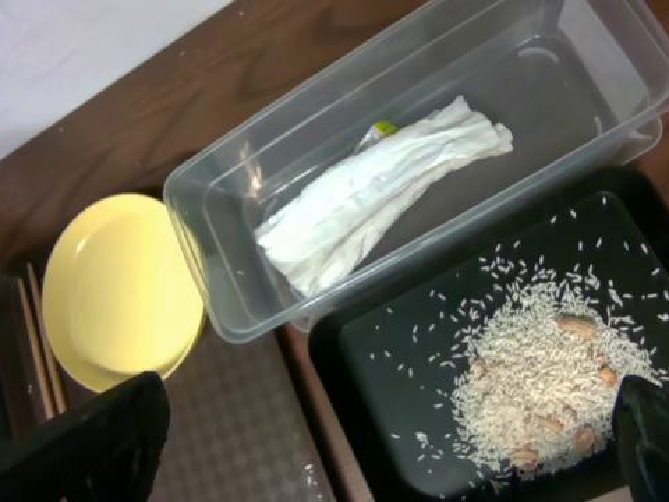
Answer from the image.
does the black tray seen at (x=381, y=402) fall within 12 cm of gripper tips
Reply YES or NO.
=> NO.
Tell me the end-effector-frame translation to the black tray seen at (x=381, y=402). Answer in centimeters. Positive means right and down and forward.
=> [-0.4, 19.3, 20.9]
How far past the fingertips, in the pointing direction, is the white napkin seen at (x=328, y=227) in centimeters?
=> 25.2
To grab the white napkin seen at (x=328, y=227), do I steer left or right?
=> left
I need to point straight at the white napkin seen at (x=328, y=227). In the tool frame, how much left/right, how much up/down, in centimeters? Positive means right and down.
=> [-4.5, 5.9]
